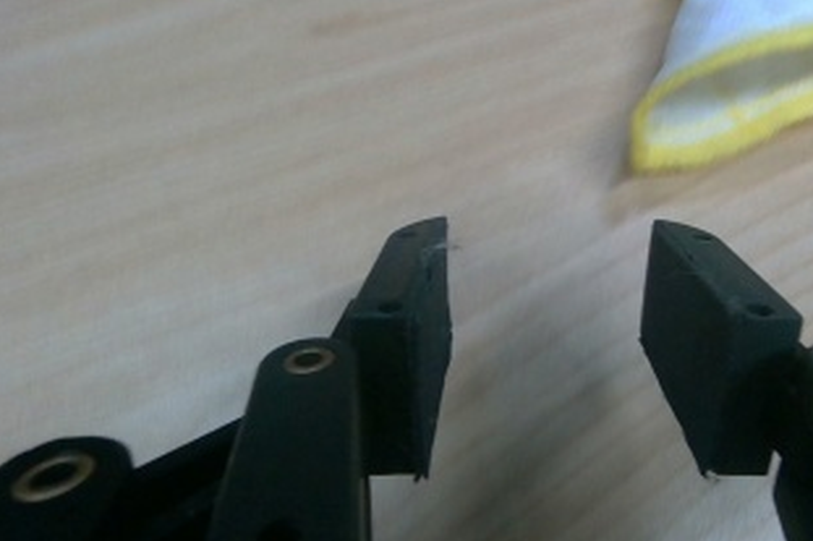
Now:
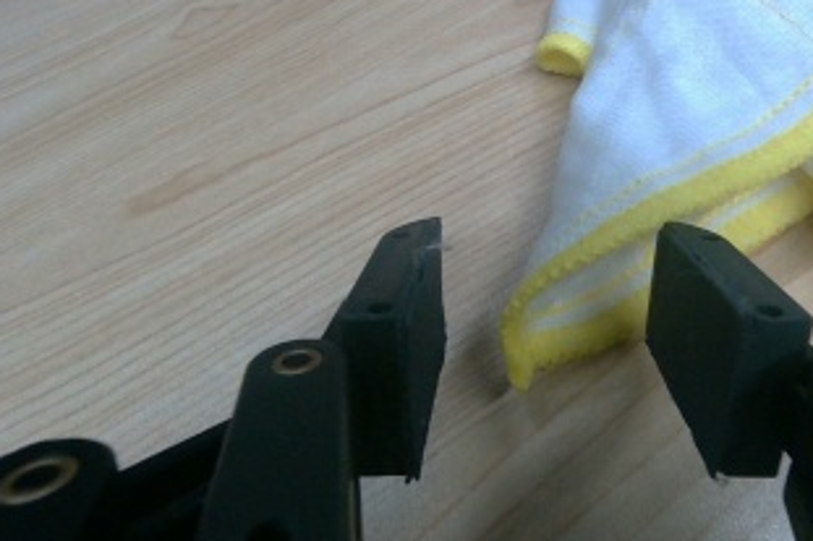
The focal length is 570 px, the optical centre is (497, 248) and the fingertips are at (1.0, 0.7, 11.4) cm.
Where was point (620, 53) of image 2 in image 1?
out of view
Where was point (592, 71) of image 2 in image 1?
out of view
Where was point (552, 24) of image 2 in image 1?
out of view
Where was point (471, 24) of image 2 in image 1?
out of view
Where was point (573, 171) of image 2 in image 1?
[687, 30]
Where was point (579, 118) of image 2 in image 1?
out of view
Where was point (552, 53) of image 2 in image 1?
out of view
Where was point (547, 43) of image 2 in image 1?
out of view
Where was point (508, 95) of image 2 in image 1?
out of view
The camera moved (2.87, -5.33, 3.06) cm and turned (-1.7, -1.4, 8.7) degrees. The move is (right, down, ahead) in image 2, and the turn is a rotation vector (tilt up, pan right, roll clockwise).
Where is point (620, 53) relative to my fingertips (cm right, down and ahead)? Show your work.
Match in image 1: out of view, so can't triangulate
Depth ≈ 12.0 cm
Right of the camera = (x − centre x) × depth / focal length = (620 − 497) × 12.0 / 570 = 2.6 cm
Down from the camera = (y − centre y) × depth / focal length = (53 − 248) × 12.0 / 570 = -4.1 cm
Offset = (right, down, depth) − fingertips = (2.6, -4.1, 12.0) − (1.0, 0.7, 11.4) = (1.6, -4.8, 0.6) cm
Is that point where the fingertips would close? no
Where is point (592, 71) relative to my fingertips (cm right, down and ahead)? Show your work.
Match in image 1: out of view, so can't triangulate
Depth ≈ 12.6 cm
Right of the camera = (x − centre x) × depth / focal length = (592 − 497) × 12.6 / 570 = 2.1 cm
Down from the camera = (y − centre y) × depth / focal length = (71 − 248) × 12.6 / 570 = -3.9 cm
Offset = (right, down, depth) − fingertips = (2.1, -3.9, 12.6) − (1.0, 0.7, 11.4) = (1.1, -4.6, 1.2) cm
Is that point where the fingertips would close? no
